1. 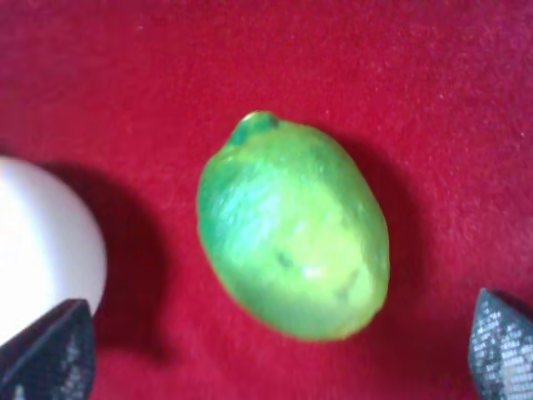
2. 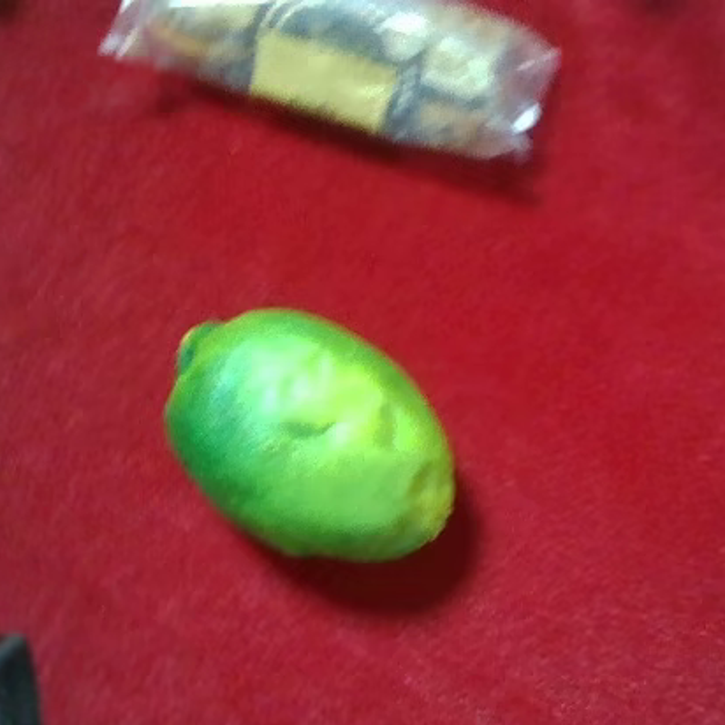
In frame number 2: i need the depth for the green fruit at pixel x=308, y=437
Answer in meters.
0.278
